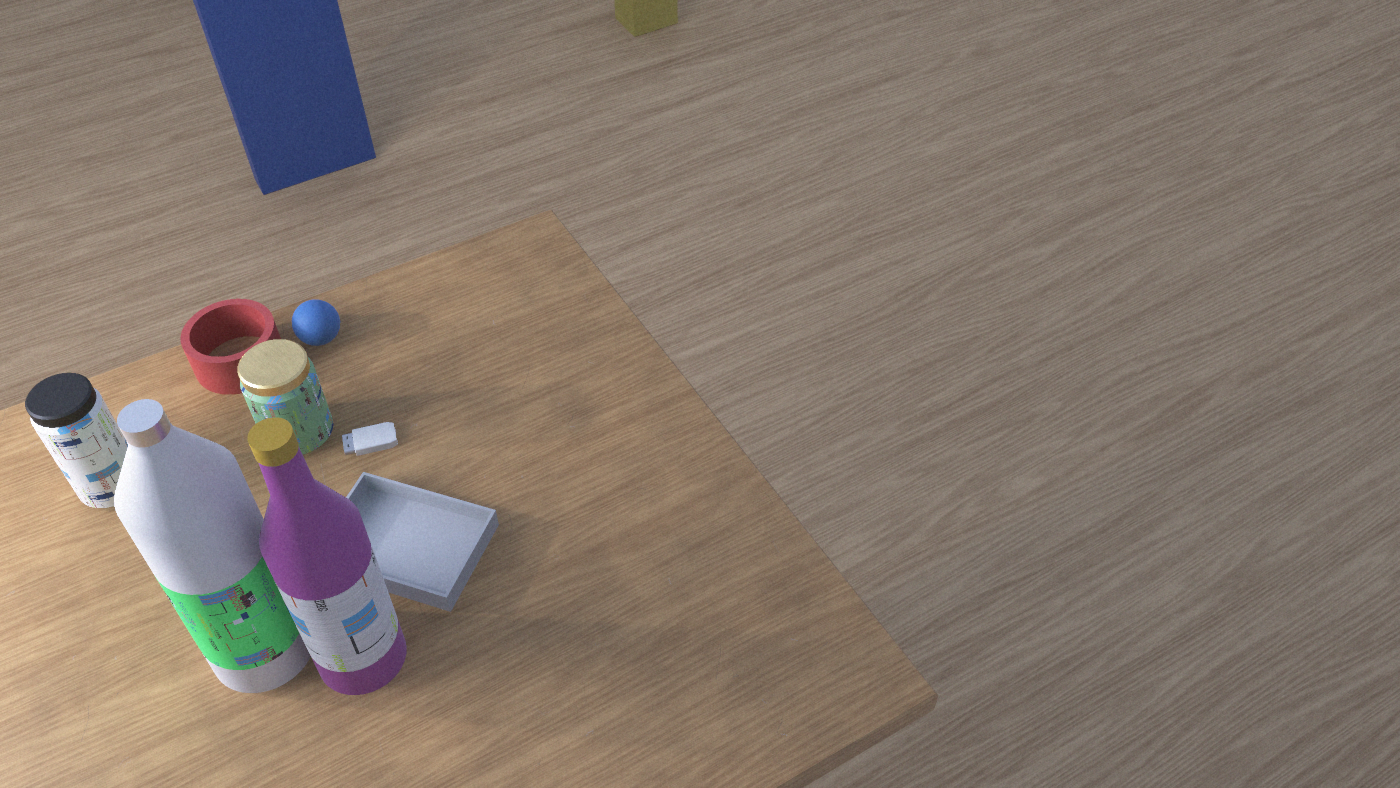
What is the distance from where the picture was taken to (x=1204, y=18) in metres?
3.057

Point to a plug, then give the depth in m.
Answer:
(370, 439), 1.192 m

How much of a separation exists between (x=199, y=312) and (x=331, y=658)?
471mm

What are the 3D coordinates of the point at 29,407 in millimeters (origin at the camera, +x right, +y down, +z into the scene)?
(-589, 12, 1054)

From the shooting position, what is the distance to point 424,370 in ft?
4.159

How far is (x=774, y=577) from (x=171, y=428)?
529 millimetres

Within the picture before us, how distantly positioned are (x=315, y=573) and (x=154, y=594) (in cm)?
29.6

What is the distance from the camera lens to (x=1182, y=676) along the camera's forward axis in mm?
1823

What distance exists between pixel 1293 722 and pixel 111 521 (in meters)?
1.612

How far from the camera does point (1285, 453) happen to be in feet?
6.931

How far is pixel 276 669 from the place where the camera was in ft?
3.301

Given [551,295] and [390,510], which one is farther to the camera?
[551,295]

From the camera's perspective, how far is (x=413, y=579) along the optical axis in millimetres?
1091

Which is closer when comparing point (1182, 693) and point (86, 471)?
point (86, 471)

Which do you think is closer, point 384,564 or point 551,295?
point 384,564

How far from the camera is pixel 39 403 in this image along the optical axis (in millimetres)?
1057

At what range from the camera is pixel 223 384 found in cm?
123.3

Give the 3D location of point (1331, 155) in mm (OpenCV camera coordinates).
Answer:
(1411, -533, 2680)
